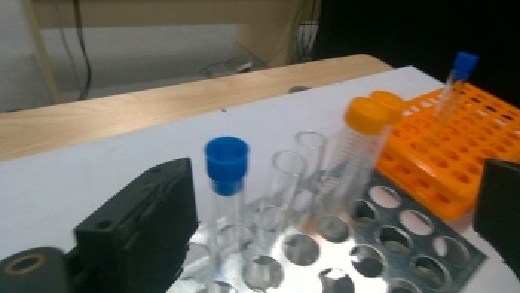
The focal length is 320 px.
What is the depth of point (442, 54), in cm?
116.0
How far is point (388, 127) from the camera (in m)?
0.17
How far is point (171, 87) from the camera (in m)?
0.42
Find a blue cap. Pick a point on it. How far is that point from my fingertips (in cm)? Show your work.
Where the fingertips would meet: at (329, 173), depth ~ 11.2 cm
Blue cap: at (226, 149), depth ~ 12.2 cm
Forward = object depth - fingertip depth = 12.2 - 11.2 = 1.0 cm
Right of the fingertips ~ -3.8 cm
Down from the fingertips ~ -0.9 cm
Distance = sqrt(forward**2 + right**2 + down**2) = sqrt(1.0**2 + (-3.8)**2 + (-0.9)**2) = 4.0 cm
